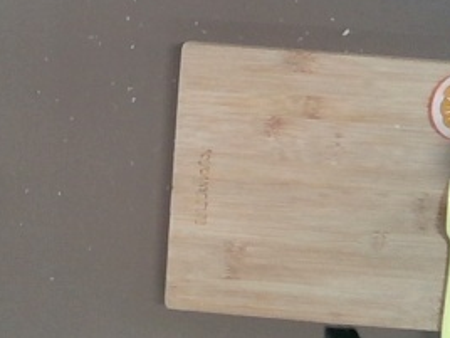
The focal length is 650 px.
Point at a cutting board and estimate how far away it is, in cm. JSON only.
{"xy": [345, 187], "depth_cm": 54.5}
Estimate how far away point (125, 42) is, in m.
0.543
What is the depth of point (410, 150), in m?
0.534
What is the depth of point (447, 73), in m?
0.519
